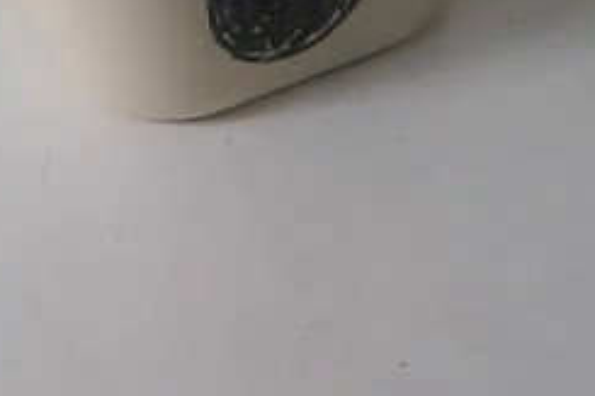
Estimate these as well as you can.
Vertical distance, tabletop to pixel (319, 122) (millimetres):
0
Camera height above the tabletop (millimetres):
249
